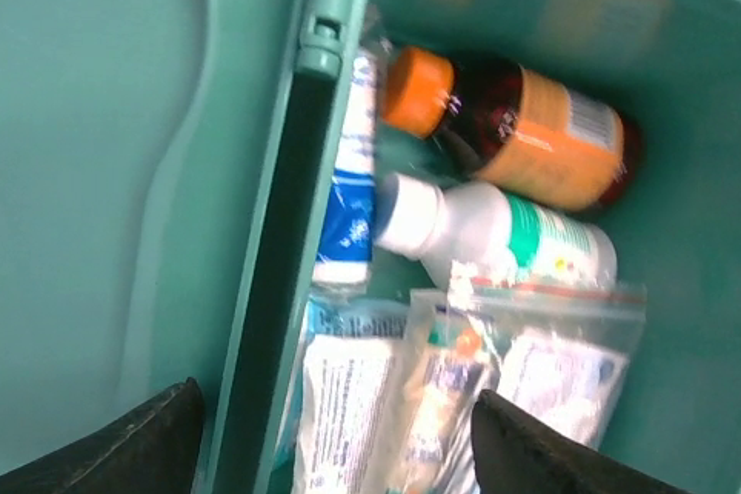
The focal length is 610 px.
Operator: Going 0.064 metres along the direction the fingers point: short of the box located at (721, 177) still?
Robot: Yes.
Operator: Tell me if the tool tip is pointed at the white bottle located at (491, 239) with no more than 0.026 metres of miss.
Robot: No.
Operator: The box located at (721, 177), left or right of the fingertips, and how much, in m?
Robot: right by 0.126
Operator: hmm, the orange cap located at (417, 91)... left of my hand or right?
Robot: right
Operator: tcp to the orange cap located at (417, 91) along the approach axis, how far
[m] Number only.
Robot: 0.109
Operator: Tool tip moves 0.03 metres along its heading. Still short of the white bottle located at (491, 239) afterwards?
Robot: Yes.
